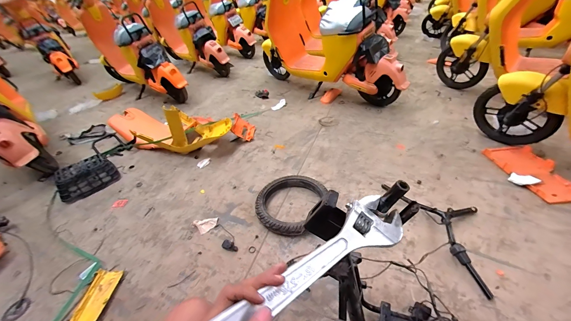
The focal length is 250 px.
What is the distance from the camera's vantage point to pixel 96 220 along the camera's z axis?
1.213m

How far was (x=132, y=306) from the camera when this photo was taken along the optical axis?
2.950 feet

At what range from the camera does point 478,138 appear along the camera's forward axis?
154.6 centimetres

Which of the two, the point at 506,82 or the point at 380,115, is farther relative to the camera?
the point at 380,115

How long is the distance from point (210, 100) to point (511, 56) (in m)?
2.285

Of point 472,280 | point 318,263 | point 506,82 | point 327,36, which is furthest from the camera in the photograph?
point 327,36

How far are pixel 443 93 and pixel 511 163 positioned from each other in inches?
38.25

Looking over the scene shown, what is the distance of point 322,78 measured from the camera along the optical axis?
2.071 m

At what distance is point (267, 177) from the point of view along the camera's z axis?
140.3 cm

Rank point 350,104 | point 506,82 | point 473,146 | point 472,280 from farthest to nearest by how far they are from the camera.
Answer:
point 350,104
point 473,146
point 506,82
point 472,280

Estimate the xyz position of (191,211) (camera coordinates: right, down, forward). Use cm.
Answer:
(-47.6, 25.8, 125.2)

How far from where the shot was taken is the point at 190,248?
42.74 inches

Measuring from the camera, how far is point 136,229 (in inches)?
45.96

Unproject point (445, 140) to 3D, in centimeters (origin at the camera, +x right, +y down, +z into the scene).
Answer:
(100.6, -12.6, 154.9)

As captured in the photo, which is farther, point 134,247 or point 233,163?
point 233,163

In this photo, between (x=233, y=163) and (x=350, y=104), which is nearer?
(x=233, y=163)

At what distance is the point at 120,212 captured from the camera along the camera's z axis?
1252mm

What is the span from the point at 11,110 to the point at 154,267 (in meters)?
1.137

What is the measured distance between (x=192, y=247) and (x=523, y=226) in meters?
1.424

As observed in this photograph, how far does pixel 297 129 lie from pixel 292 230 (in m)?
0.944

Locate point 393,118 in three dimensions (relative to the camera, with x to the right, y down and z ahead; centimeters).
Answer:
(79.2, -30.8, 181.3)

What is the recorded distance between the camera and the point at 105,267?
100.1 cm

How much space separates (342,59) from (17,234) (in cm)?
217.2
